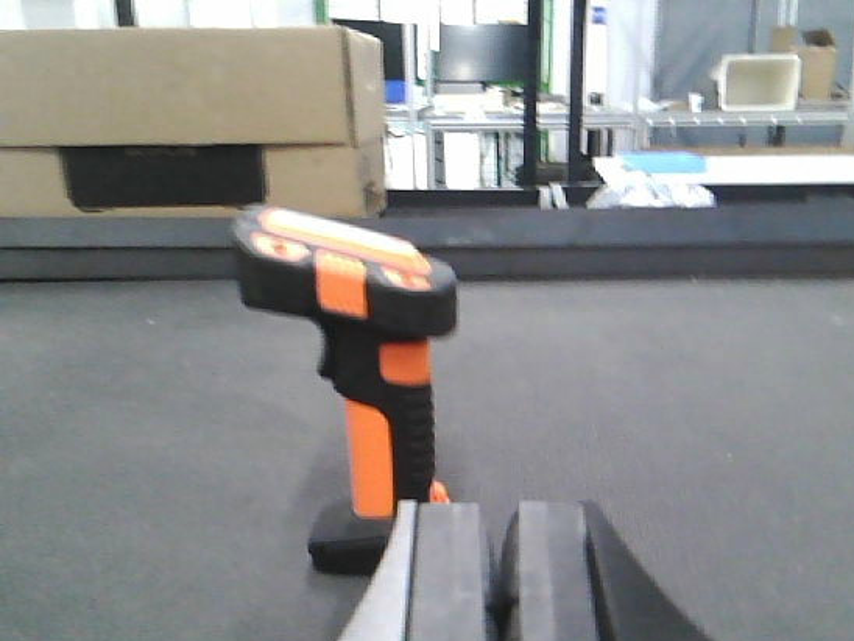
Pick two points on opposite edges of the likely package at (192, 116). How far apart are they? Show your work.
Real size ≈ 21.9 cm
Opposite edges: (192, 30), (192, 214)
Apparent size = 214 - 30 = 184 px
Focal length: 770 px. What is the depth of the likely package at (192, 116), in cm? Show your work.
Distance from the camera = focal length · real size / apparent size = 770 · 21.9 / 184 = 91.6 cm
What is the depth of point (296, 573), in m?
0.405
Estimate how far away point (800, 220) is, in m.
0.938
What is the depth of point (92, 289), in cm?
94.6
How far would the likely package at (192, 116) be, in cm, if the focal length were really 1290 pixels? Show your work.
Distance from the camera = focal length · real size / apparent size = 1290 · 21.9 / 184 = 153.5 cm
